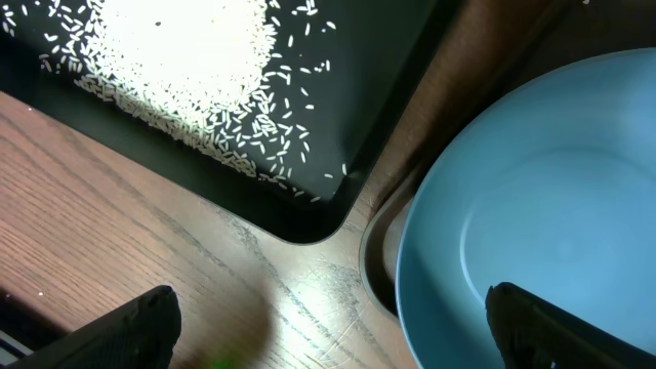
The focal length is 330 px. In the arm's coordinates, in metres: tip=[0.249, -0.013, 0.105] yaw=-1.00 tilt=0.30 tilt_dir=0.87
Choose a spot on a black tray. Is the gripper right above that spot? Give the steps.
Black tray: pixel (379, 47)
Spot straight below the gripper: (342, 224)
Error right in the image ≈ 0.019 m
Error up in the image ≈ 0.094 m
Image right, in the arm's axes = (cos(yaw), sin(yaw)) = (cos(-1.00), sin(-1.00)) = (0.540, -0.841)
Image up, in the arm's axes = (-sin(yaw), cos(yaw)) = (0.841, 0.540)
Move = error right × image right + error up × image up = 0.019 × (0.540, -0.841) + 0.094 × (0.841, 0.540) = (0.089, 0.035) m
New position = tip + move = (0.249, -0.013) + (0.089, 0.035) = (0.338, 0.022) m
Distance to move = √(0.089² + 0.035²) = 0.096 m
Lined up (within 0.02 m)? 0.096 ≥ 0.02, so no
